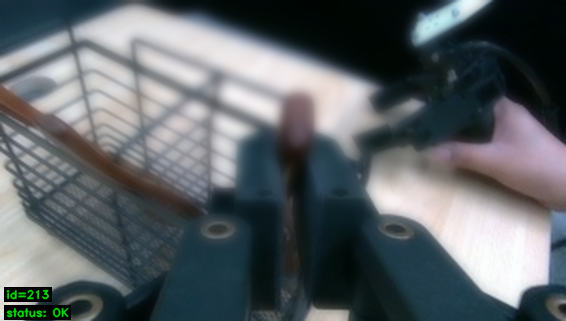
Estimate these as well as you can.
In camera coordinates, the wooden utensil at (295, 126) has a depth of 9 centimetres.
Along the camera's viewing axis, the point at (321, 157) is 10 centimetres out.
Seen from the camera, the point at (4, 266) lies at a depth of 27 centimetres.
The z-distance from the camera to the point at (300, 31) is 130 centimetres.
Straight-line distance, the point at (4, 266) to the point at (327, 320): 23 centimetres.
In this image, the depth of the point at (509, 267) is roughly 34 centimetres.
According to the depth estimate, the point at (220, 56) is 53 centimetres from the camera.
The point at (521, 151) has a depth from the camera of 37 centimetres.
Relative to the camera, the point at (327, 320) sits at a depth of 28 centimetres.
